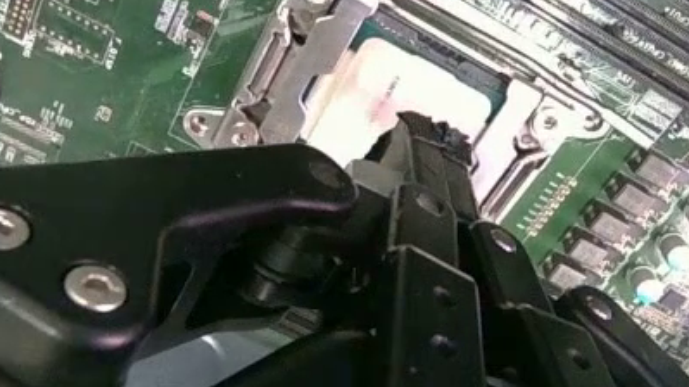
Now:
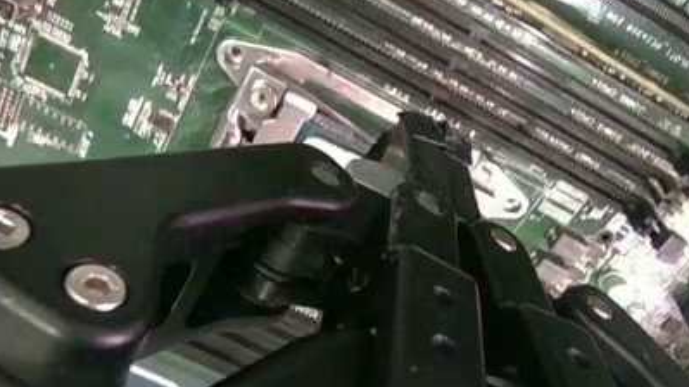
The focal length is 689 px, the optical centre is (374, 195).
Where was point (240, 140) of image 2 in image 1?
[290, 44]
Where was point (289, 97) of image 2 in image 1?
out of view
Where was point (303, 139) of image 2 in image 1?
[361, 40]
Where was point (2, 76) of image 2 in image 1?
out of view
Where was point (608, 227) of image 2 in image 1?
out of view
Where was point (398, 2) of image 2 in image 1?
out of view
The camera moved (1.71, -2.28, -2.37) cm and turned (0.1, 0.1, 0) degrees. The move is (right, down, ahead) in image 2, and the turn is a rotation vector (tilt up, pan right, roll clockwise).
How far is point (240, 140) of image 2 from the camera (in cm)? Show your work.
In image 1: (290, 44)
Lens distortion: small
With the camera's turn undone = (290, 44) rotated by (-0.1, -0.1, 0) degrees = (289, 45)
Disparity in y = 45 − 140 = -95 px
Pixels from centre = 45 − 195 = -150 px
Depth = (focal length × move down − pixels from centre × move ahead) / disparity = (689 × (-2.28) − (-150) × (-2.37)) / (-95) = (-1570.92 − 355.5) / (-95) = -1926.42 / (-95) = 20.3 cm
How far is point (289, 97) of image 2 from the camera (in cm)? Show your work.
In image 1: out of view, so can't triangulate
Estimated depth ≈ 19.1 cm
